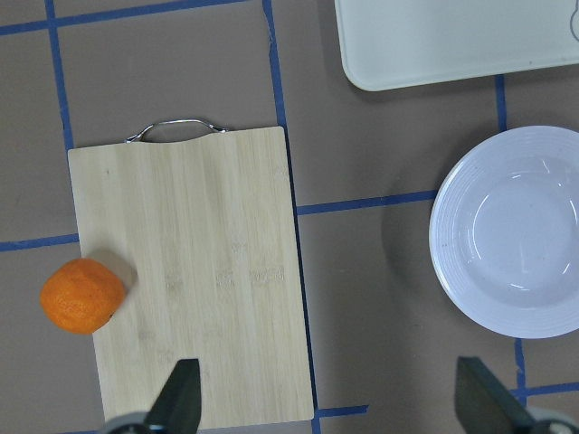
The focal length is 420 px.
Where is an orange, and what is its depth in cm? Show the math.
Position in the image: (81, 296)
Opposite edges: (55, 273), (108, 320)
Size in the image = sqrt((108 - 55)^2 + (320 - 273)^2) = 71 px
Physical size: about 7.0 cm
Distance from the camera = focal length * physical size / size in the image = 420 * 7.0 / 71 = 41.4 cm
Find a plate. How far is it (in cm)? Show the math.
Position in the image: (505, 231)
Opposite edges: (504, 132), (504, 334)
Size in the image = 334 - 132 = 202 px
Physical size: about 21.2 cm
Distance from the camera = focal length * physical size / size in the image = 420 * 21.2 / 202 = 44.1 cm
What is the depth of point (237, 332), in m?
0.481
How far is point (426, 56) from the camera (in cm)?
45.3
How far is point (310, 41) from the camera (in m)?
0.459
